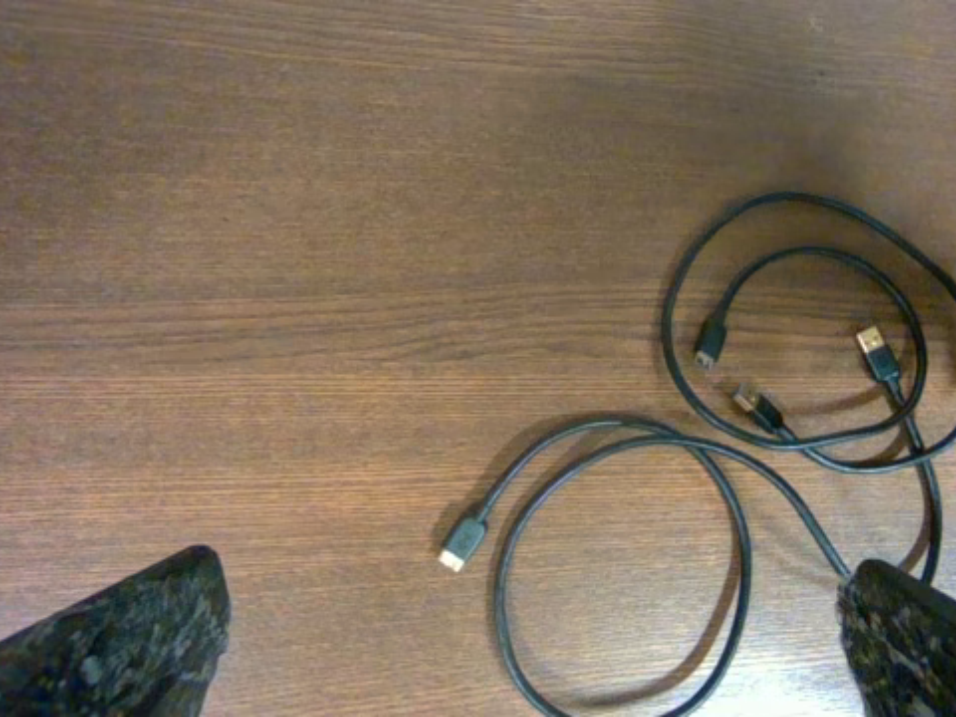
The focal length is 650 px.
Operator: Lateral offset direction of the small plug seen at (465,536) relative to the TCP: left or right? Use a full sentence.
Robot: The small plug seen at (465,536) lies to the gripper's left.
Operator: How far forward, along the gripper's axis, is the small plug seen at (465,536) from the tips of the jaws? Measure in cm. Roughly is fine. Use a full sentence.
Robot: Counting only the direction the gripper points, the small plug seen at (465,536) is ahead of the jaw tips by 18 cm.
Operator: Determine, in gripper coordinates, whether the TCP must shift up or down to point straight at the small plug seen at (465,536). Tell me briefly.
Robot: The gripper should go down.
